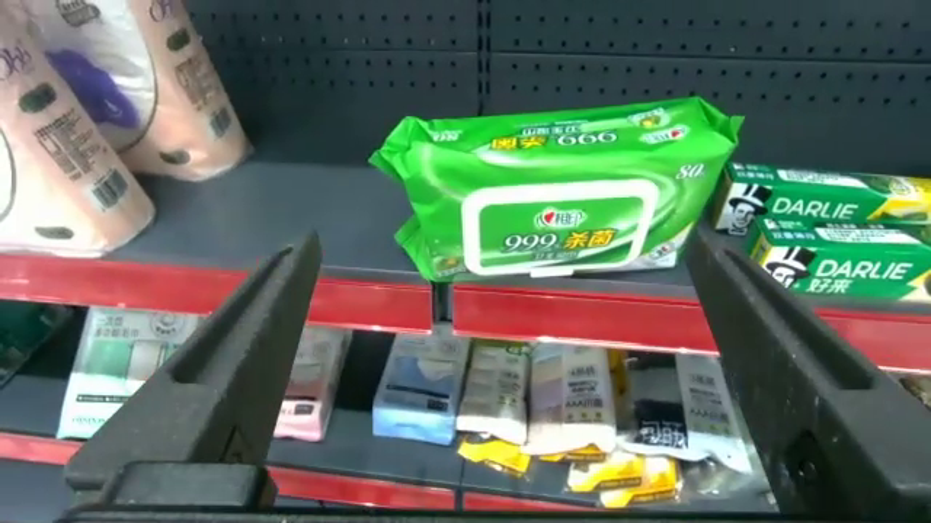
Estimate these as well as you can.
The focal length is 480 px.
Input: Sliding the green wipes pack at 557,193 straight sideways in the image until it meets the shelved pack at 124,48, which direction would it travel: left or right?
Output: Left
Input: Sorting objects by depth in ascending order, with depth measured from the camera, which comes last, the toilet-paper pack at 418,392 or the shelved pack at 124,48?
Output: The toilet-paper pack
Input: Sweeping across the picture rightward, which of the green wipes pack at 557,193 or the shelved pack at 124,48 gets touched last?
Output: The green wipes pack
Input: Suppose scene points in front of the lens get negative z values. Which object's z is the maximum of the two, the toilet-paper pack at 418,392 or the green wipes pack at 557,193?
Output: The green wipes pack
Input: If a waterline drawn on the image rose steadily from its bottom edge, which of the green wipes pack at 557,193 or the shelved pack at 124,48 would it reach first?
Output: The green wipes pack
